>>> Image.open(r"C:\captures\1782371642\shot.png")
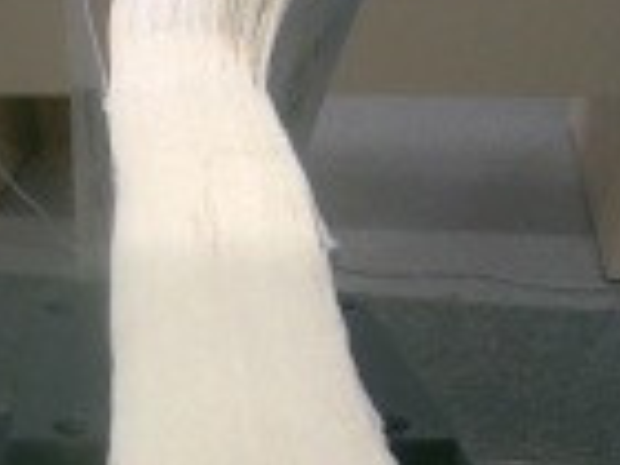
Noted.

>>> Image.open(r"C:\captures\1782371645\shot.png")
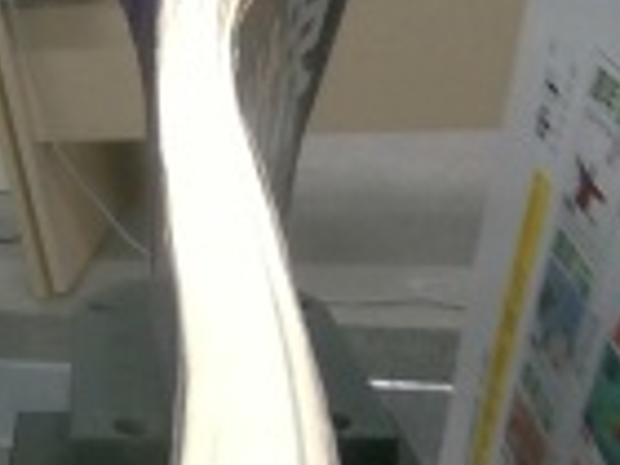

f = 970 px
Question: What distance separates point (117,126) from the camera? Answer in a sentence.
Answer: I'd say 1.59 metres.

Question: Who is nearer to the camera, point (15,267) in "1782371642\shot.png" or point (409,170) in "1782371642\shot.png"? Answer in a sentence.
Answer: It's point (15,267) in "1782371642\shot.png".

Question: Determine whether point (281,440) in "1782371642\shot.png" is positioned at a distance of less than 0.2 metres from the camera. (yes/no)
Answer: Yes.

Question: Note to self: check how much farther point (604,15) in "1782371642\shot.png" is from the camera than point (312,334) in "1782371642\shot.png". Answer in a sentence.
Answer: My estimate is 1.33 metres.

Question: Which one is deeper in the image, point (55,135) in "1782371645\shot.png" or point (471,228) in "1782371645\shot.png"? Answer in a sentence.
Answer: It would be point (471,228) in "1782371645\shot.png".

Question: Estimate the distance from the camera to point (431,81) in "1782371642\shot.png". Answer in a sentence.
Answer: I'd say 1.48 metres.

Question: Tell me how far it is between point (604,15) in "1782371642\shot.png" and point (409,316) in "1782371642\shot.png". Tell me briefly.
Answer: Best guess: 0.51 metres.

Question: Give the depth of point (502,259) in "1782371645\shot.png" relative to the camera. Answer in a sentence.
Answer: It's about 0.25 metres away.

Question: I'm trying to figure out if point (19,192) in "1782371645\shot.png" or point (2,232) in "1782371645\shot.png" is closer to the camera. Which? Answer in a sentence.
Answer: Point (19,192) in "1782371645\shot.png" sits closer.

